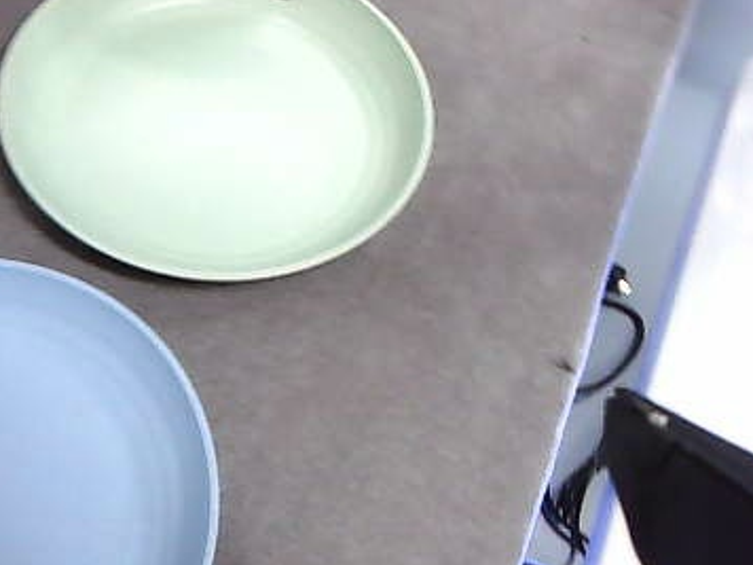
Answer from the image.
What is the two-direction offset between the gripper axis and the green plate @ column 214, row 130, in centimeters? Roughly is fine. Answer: 3 to the left, 4 down
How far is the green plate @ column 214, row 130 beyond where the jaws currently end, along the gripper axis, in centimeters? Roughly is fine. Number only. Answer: 34
